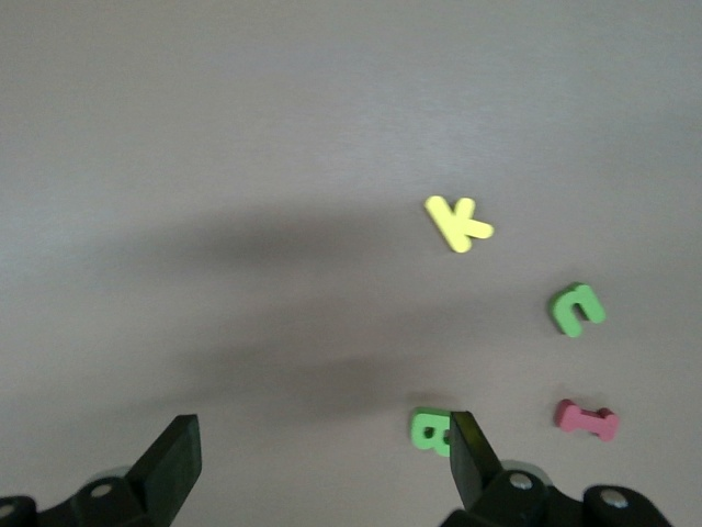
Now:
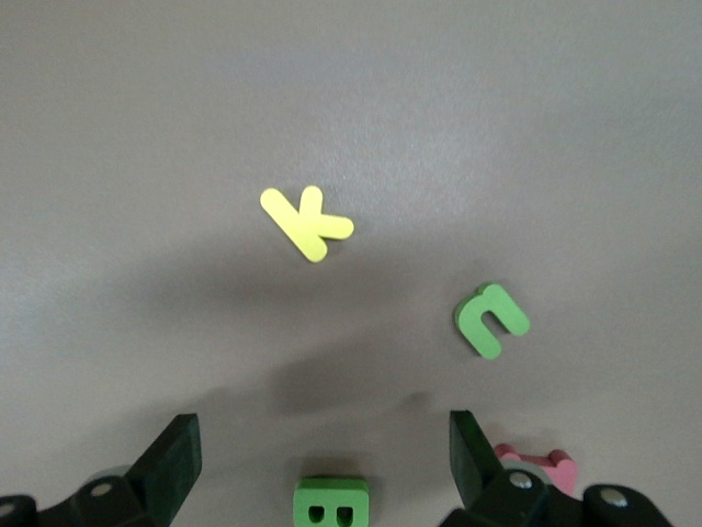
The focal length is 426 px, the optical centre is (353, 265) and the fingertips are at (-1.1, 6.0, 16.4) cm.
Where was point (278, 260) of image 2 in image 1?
[428, 247]
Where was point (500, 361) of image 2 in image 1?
[579, 339]
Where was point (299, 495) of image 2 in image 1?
[419, 418]
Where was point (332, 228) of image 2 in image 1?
[477, 230]
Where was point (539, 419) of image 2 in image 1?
[597, 384]
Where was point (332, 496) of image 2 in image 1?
[441, 421]
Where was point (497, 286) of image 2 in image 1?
[586, 285]
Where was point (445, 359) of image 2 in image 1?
[538, 333]
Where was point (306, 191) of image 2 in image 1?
[462, 201]
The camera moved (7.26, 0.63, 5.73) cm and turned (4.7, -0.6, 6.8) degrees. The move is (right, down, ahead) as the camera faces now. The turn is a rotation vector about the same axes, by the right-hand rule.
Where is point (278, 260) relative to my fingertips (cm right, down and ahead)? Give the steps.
Same point in image 1: (428, 247)
Lens distortion: small
Corrected for the turn = (428, 247) rotated by (-4.7, 0.6, -6.8) degrees = (432, 273)
Parallax in x = 432 − 278 = 154 px
Pixels from centre = 432 − 353 = 79 px
Depth = (focal length × move right − pixels from centre × move ahead) / parallax = (426 × 7.26 − 79 × 5.73) / 154 = (3092.76 − 452.67) / 154 = 2640.09 / 154 = 17.1 cm
Right of the camera = (x − centre x) × depth / focal length = (278 − 353) × 17.1 / 426 = -3.0 cm
Down from the camera = (y − centre y) × depth / focal length = (260 − 265) × 17.1 / 426 = -0.2 cm
From the fingertips = (right, down, depth) − fingertips = (-3.0, -0.2, 17.1) − (-1.1, 6.0, 16.4) = (-1.9, -6.2, 0.7) cm
Would the fingertips close on that exact spot? no
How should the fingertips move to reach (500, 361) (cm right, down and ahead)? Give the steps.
Same point in image 1: (579, 339)
Lens distortion: small
Corrected for the turn = (579, 339) rotated by (-4.7, 0.6, -6.8) degrees = (598, 348)
Parallax in x = 598 − 500 = 98 px
Pixels from centre = 598 − 353 = 245 px
Depth = (focal length × move right − pixels from centre × move ahead) / parallax = (426 × 7.26 − 245 × 5.73) / 98 = (3092.76 − 1403.85) / 98 = 1688.91 / 98 = 17.2 cm
Right of the camera = (x − centre x) × depth / focal length = (500 − 353) × 17.2 / 426 = 5.9 cm
Down from the camera = (y − centre y) × depth / focal length = (361 − 265) × 17.2 / 426 = 3.9 cm
From the fingertips = (right, down, depth) − fingertips = (5.9, 3.9, 17.2) − (-1.1, 6.0, 16.4) = (7.0, -2.1, 0.8) cm
Would the fingertips close on that exact spot? no
